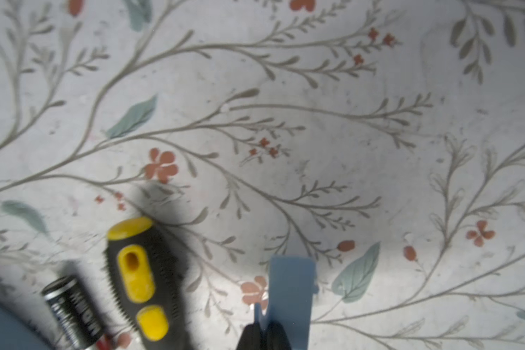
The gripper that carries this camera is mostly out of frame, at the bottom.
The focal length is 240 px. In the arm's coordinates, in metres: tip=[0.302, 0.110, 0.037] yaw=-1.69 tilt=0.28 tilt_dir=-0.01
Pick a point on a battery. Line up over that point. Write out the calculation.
Battery: at (78, 320)
Going straight down, the gripper lands at: (269, 294)
Offset right in the image ≈ -0.094 m
Offset up in the image ≈ -0.010 m
Image right, in the arm's axes = (cos(yaw), sin(yaw)) = (cos(-1.69), sin(-1.69)) = (-0.119, -0.993)
Image up, in the arm's axes = (-sin(yaw), cos(yaw)) = (0.993, -0.119)
Move = offset right × image right + offset up × image up = -0.094 × (-0.119, -0.993) + (-0.010) × (0.993, -0.119) = (0.001, 0.095) m
New position = tip + move = (0.302, 0.110) + (0.001, 0.095) = (0.303, 0.205) m
Distance to move = √(0.001² + 0.095²) = 0.095 m
Lined up to begin with (within 0.02 m)? 0.095 ≥ 0.02, so no
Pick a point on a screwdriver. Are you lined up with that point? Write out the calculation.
Screwdriver: at (146, 294)
Going straight down, the gripper lands at: (269, 294)
Offset right in the image ≈ -0.051 m
Offset up in the image ≈ 0.013 m
Image right, in the arm's axes = (cos(yaw), sin(yaw)) = (cos(-1.69), sin(-1.69)) = (-0.119, -0.993)
Image up, in the arm's axes = (-sin(yaw), cos(yaw)) = (0.993, -0.119)
Move = offset right × image right + offset up × image up = -0.051 × (-0.119, -0.993) + 0.013 × (0.993, -0.119) = (0.019, 0.049) m
New position = tip + move = (0.302, 0.110) + (0.019, 0.049) = (0.321, 0.159) m
Distance to move = √(0.019² + 0.049²) = 0.053 m
Lined up (within 0.02 m)? 0.053 ≥ 0.02, so no
